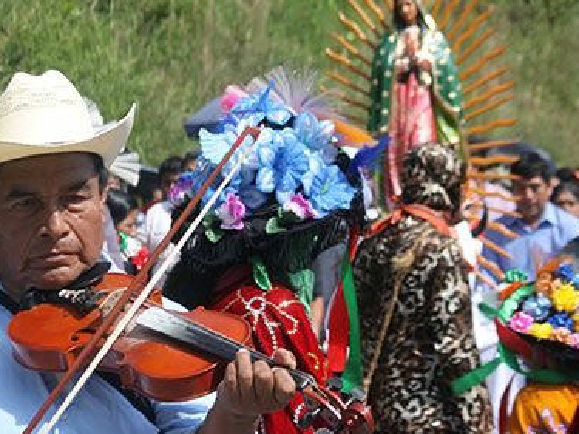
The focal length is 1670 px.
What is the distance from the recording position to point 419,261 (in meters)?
6.44

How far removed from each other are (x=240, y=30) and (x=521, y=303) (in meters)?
11.0

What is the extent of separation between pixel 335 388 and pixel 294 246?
1.52 ft

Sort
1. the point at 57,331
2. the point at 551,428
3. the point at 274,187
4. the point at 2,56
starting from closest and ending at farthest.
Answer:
the point at 57,331 < the point at 274,187 < the point at 551,428 < the point at 2,56

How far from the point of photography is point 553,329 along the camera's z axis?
6.32 meters

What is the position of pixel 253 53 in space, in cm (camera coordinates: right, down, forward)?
(-36, -167, 1706)

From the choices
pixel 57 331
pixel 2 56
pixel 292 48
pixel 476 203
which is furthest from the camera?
pixel 292 48

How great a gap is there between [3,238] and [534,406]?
320cm

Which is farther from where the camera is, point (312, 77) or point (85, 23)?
point (85, 23)

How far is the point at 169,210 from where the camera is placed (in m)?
8.94

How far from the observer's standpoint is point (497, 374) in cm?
834

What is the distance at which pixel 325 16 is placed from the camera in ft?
64.2

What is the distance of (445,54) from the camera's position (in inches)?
451

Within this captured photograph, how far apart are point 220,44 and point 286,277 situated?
39.1ft

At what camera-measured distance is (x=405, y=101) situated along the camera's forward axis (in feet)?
37.3

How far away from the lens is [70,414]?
336cm

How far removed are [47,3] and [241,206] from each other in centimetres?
959

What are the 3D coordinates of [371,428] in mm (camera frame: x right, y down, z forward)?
(163, 420, 3321)

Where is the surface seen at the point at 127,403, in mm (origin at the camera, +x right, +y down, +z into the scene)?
(-333, 384, 3445)

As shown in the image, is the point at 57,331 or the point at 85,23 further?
the point at 85,23

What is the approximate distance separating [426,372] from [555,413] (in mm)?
535

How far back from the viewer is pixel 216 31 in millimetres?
16877

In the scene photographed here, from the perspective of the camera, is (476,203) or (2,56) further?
(2,56)
